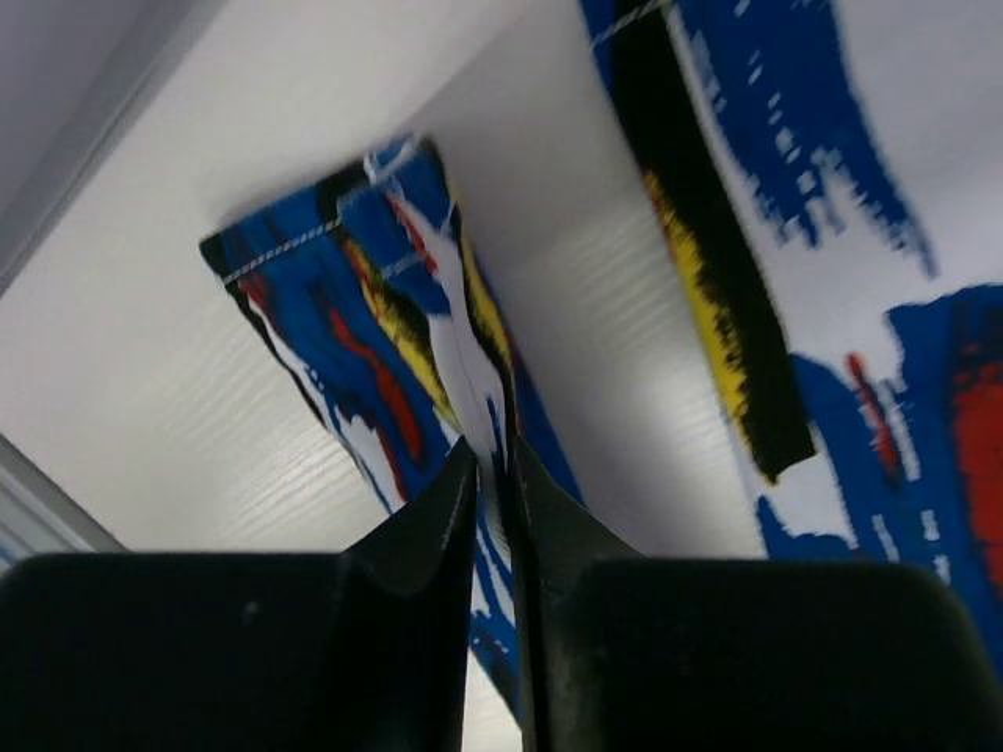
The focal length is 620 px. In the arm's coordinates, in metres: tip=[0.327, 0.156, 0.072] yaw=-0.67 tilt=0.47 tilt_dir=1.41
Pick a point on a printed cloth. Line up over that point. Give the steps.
Printed cloth: at (353, 274)
Going straight down, the gripper lands at: (532, 358)
Error right in the picture ~ -0.058 m
Error up in the picture ~ 0.024 m
Picture right, in the arm's axes = (cos(yaw), sin(yaw)) = (cos(-0.67), sin(-0.67)) = (0.784, -0.621)
Picture up, in the arm's axes = (-sin(yaw), cos(yaw)) = (0.621, 0.784)
Move = error right * picture right + error up * picture up = -0.058 * (0.784, -0.621) + 0.024 * (0.621, 0.784) = (-0.031, 0.055) m
Target = tip + move = (0.327, 0.156) + (-0.031, 0.055) = (0.296, 0.211) m
Distance to move = sqrt((-0.031)**2 + 0.055**2) = 0.063 m
Already lined up (within 0.02 m)? 0.063 >= 0.02, so no
